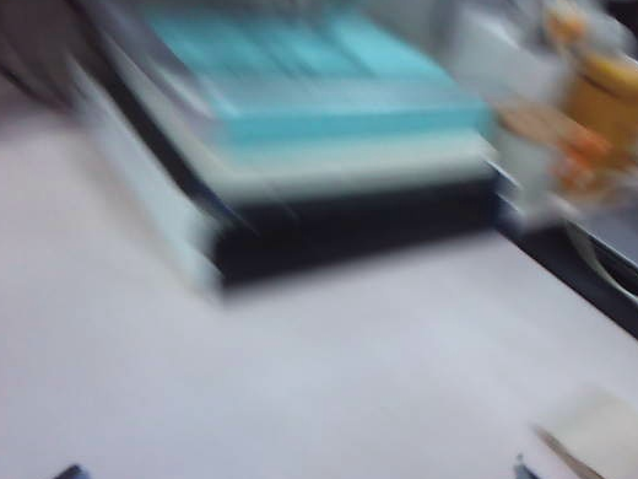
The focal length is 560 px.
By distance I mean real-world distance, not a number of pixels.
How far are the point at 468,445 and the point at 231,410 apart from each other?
12.8 cm

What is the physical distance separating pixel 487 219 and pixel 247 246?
234mm

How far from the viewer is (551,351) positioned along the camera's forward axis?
372mm

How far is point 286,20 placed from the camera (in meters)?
0.48

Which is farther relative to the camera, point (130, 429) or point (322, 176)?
point (322, 176)

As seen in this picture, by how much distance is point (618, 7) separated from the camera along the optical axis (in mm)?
700

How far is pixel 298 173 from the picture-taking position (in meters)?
0.37

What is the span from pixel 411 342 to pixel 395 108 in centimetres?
16.8

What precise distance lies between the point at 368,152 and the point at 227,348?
0.17 metres

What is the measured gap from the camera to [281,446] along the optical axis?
0.27m

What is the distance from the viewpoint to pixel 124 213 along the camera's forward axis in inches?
15.47

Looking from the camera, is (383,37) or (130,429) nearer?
(130,429)

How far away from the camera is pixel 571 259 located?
47.4 centimetres

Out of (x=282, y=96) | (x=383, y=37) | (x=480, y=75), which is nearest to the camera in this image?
(x=282, y=96)

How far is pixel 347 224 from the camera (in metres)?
0.39

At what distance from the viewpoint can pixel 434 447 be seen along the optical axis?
0.29 m

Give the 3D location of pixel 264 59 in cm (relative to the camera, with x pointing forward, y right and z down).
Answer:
(40.3, -3.8, -12.7)

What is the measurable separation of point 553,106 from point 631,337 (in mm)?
265

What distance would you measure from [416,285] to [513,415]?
11.6 centimetres

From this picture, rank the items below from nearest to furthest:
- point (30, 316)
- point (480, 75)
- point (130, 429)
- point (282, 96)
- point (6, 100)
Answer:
point (130, 429)
point (30, 316)
point (282, 96)
point (6, 100)
point (480, 75)

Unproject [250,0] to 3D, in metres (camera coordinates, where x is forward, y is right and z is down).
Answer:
(0.478, -0.056, -0.198)

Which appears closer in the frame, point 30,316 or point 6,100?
point 30,316

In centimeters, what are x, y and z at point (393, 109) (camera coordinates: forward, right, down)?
(40.2, 5.3, -9.3)
